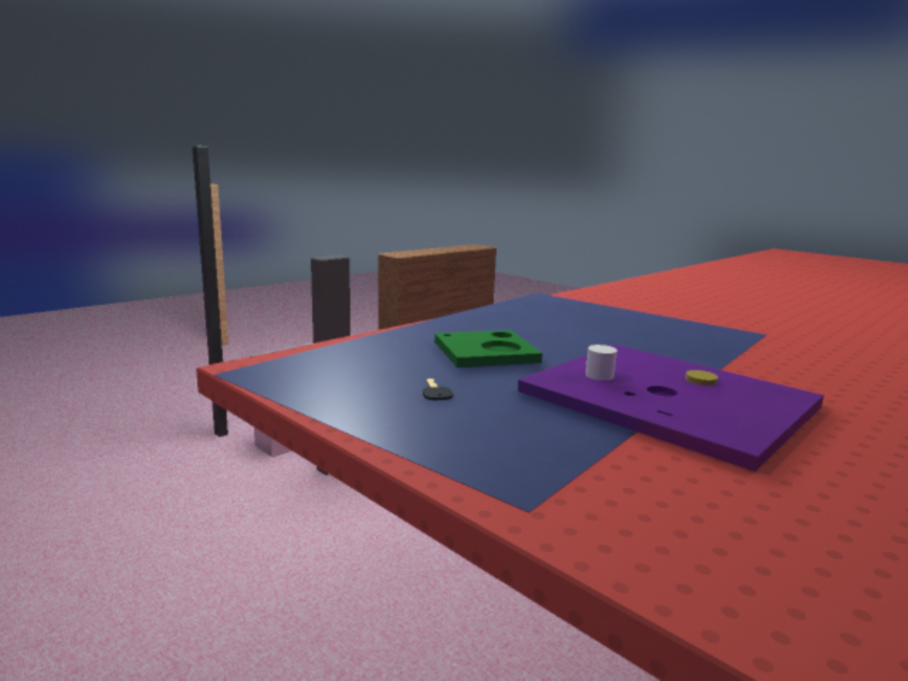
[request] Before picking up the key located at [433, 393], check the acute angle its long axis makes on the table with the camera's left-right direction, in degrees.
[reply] 76 deg
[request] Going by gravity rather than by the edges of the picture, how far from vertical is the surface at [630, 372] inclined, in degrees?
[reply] 90 deg
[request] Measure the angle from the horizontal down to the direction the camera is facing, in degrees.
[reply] 16 deg
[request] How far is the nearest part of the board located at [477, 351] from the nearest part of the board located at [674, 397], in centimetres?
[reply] 3.6 cm
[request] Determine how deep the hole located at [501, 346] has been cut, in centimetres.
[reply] 0.7 cm
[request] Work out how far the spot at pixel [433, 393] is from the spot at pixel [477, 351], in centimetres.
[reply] 12.0 cm
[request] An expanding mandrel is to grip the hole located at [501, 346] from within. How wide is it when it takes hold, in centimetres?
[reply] 4.6 cm
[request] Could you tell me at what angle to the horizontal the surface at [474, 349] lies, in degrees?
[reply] 2 deg
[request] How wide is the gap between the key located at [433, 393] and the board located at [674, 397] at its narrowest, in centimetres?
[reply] 6.5 cm
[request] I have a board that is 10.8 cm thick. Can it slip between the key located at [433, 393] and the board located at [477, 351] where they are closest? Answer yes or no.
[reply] No
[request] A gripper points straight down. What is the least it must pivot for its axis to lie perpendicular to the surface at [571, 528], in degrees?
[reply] 0 deg
